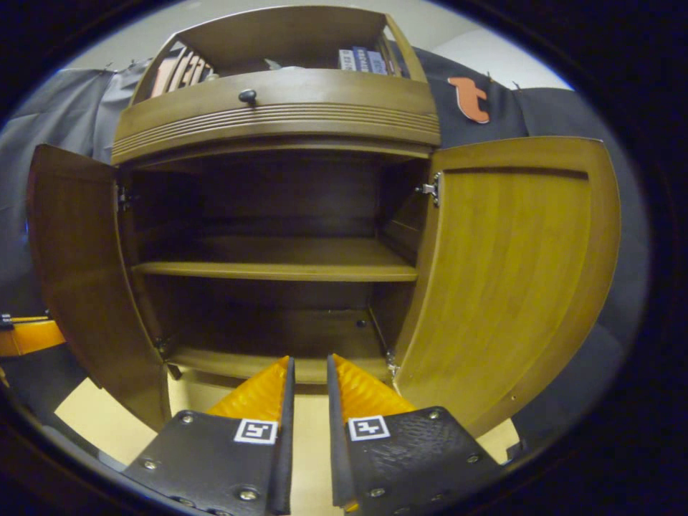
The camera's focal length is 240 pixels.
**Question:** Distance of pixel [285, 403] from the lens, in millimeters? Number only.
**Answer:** 84

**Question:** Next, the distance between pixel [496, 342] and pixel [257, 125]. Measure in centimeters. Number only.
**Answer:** 39.2

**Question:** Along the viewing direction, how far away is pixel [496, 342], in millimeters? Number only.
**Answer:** 178

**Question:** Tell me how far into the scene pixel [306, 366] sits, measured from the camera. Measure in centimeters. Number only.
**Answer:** 47.0

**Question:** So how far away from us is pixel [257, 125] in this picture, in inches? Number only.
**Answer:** 9.4

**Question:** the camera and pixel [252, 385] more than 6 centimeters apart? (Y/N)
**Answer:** Y

